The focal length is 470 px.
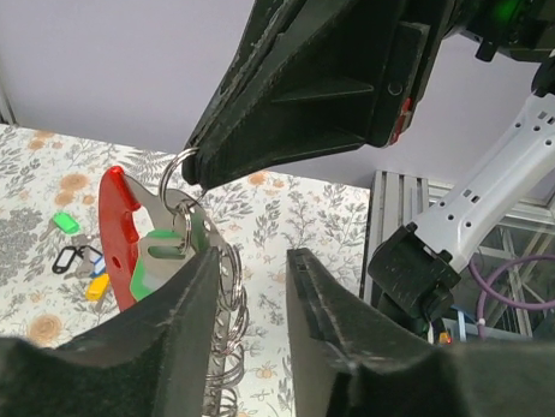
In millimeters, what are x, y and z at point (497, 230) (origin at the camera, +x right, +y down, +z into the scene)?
(351, 34, 755)

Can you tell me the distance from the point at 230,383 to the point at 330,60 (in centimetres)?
43.2

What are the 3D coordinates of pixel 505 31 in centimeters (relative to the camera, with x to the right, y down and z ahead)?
(12.6, -9.8, 26.0)

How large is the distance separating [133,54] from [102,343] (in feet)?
2.583

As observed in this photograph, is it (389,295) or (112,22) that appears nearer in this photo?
(389,295)

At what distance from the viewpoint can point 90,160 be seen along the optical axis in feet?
2.634

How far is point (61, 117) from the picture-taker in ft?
2.927

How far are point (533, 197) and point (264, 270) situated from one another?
48.0 centimetres

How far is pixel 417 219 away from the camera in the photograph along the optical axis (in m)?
0.502

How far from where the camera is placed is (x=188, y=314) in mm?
90

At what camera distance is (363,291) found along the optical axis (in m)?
0.634

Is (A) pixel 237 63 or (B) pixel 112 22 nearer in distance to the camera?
(A) pixel 237 63

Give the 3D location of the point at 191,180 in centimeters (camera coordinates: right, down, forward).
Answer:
(-2.8, -0.9, 15.0)

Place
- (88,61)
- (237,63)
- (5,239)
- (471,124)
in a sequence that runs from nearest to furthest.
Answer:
(237,63) < (5,239) < (471,124) < (88,61)

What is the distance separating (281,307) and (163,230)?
461mm

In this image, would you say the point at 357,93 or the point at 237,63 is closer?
the point at 237,63

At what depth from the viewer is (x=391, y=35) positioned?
16.9 centimetres

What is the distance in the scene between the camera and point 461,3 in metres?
0.220

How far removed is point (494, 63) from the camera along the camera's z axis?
670mm

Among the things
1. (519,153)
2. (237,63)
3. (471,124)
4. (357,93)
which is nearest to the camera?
(237,63)

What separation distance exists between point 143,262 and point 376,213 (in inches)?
24.27

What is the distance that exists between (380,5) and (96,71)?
758 mm

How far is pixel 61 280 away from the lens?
1.999 feet
